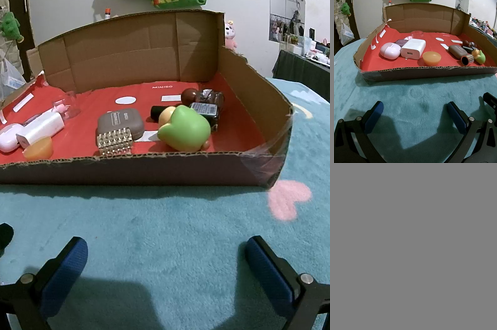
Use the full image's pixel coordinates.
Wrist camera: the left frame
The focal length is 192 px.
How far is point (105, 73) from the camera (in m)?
0.307
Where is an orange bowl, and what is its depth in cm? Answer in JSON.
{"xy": [39, 149], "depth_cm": 16.7}
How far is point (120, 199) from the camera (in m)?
0.143
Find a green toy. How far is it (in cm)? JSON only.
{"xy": [186, 130], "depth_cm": 15.1}
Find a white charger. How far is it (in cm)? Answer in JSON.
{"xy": [40, 129], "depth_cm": 19.4}
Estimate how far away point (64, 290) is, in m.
0.073
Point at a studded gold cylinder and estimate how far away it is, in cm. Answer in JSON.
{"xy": [115, 144], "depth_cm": 15.8}
